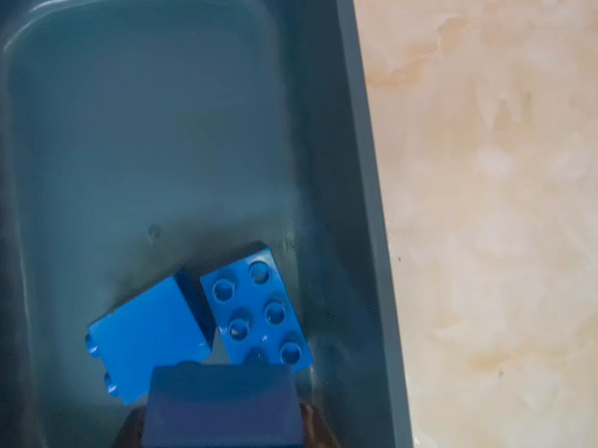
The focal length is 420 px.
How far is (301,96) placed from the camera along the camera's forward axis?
185 mm

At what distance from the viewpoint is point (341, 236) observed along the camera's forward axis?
0.534 feet

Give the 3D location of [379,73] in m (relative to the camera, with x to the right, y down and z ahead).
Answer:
(0.036, -0.067, 0.204)

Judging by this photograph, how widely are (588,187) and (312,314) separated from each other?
0.452ft

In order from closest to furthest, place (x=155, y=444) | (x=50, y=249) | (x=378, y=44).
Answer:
(x=155, y=444) → (x=50, y=249) → (x=378, y=44)

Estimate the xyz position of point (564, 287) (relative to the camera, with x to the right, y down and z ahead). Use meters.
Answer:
(0.116, 0.026, 0.221)

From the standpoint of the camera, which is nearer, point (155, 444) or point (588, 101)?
point (155, 444)

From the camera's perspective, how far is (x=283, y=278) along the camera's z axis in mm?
195

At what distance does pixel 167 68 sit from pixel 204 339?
0.373 feet

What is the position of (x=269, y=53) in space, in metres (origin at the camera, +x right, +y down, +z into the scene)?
(-0.014, -0.074, 0.191)

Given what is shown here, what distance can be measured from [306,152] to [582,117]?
130 mm

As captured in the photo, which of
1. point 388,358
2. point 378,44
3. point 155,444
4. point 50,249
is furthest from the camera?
point 378,44

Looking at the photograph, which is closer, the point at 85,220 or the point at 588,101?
the point at 85,220

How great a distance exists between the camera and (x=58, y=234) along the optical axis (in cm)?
17.9

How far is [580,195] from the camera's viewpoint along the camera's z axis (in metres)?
0.221

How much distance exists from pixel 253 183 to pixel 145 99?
62 mm

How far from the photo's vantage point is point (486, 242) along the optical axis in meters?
0.214

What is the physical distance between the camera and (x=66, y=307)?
181mm

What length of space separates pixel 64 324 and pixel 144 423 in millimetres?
124

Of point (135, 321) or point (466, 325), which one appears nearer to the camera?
point (135, 321)

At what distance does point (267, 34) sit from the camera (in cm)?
19.0

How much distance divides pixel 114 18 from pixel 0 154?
7.9 cm

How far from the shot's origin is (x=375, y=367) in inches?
5.80
